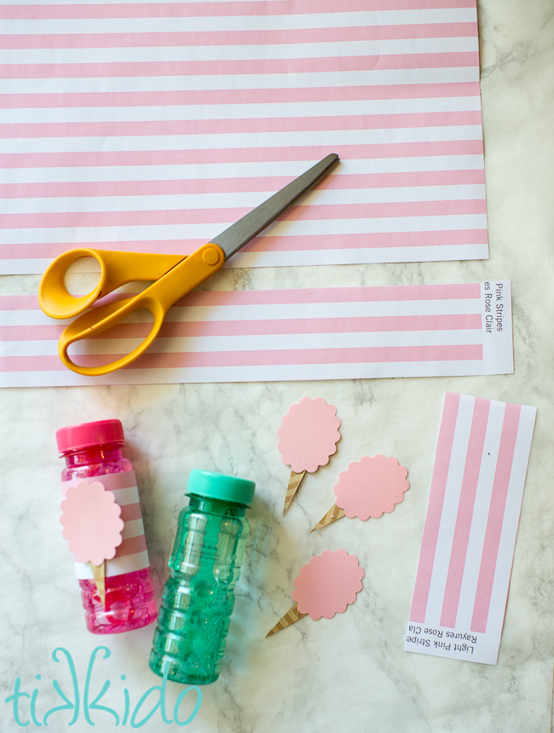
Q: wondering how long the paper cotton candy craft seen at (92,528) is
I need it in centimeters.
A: In the real world, the longest dimension of the paper cotton candy craft seen at (92,528) is about 7.4 cm.
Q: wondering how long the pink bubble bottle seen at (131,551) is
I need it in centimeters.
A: In the real world, the longest dimension of the pink bubble bottle seen at (131,551) is about 12.6 cm.
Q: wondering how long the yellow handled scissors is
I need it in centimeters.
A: In the real world, the longest dimension of the yellow handled scissors is about 20.8 cm.
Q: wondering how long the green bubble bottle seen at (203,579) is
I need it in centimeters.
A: In the real world, the longest dimension of the green bubble bottle seen at (203,579) is about 12.7 cm.
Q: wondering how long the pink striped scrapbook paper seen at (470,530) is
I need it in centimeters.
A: In the real world, the longest dimension of the pink striped scrapbook paper seen at (470,530) is about 16.6 cm.
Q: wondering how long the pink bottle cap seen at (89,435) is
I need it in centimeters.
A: In the real world, the longest dimension of the pink bottle cap seen at (89,435) is about 3.9 cm.
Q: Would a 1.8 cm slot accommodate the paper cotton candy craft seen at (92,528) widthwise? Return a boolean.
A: False
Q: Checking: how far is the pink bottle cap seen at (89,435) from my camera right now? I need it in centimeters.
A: From where the picture was taken, the pink bottle cap seen at (89,435) is about 43.8 cm away.
